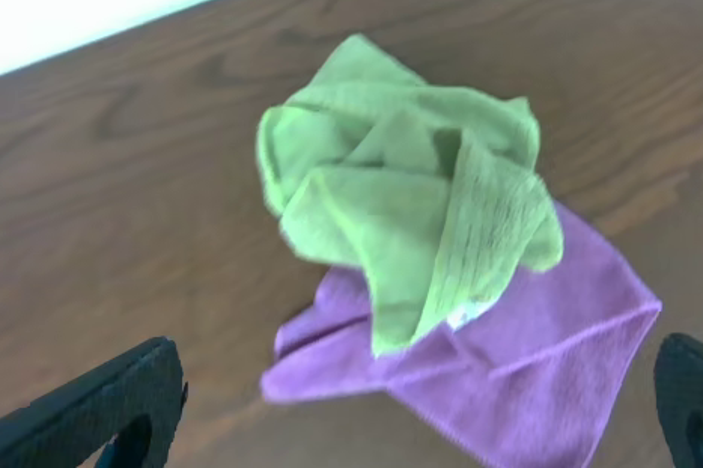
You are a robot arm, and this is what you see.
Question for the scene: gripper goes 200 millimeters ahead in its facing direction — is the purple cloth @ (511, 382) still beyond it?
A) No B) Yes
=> A
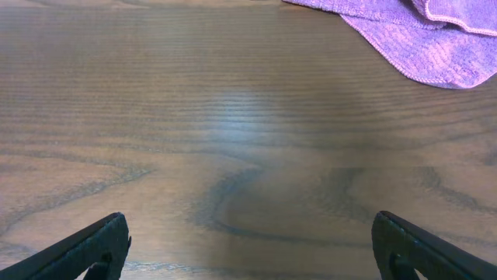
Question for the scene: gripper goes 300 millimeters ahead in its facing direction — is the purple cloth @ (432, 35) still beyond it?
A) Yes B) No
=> B
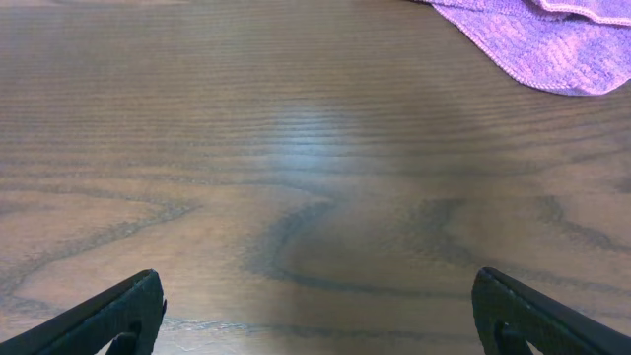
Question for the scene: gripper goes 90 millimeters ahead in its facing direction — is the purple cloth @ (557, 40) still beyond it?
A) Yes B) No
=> A
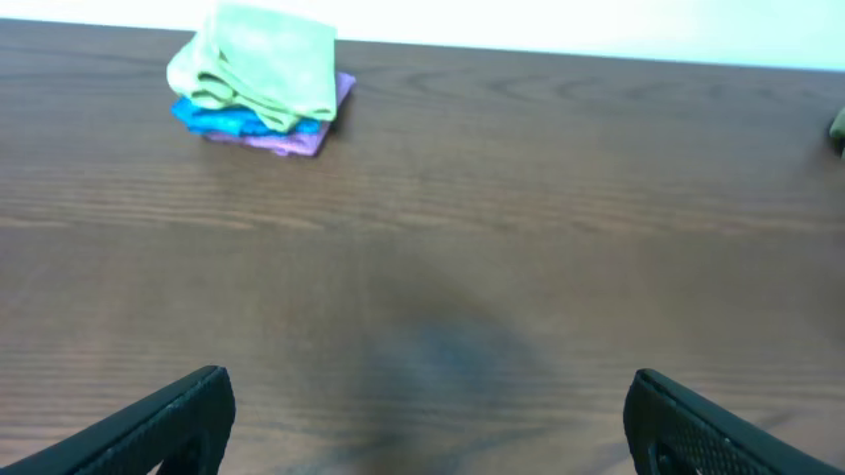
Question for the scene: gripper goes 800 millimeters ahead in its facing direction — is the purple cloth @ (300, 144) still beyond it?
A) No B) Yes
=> A
